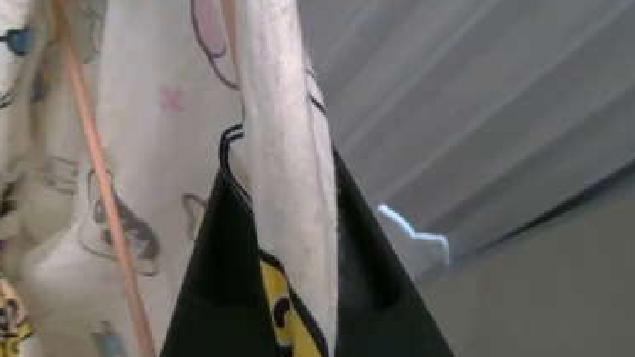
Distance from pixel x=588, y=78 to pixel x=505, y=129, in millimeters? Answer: 219 millimeters or so.
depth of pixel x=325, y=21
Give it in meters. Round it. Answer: About 1.28 meters.
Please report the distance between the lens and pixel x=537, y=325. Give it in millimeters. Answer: Roughly 1421 millimeters from the viewpoint.
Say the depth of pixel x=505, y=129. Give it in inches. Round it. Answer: About 59 inches.
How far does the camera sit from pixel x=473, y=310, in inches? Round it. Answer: Its depth is about 62 inches.
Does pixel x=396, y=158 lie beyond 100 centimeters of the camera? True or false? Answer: True.
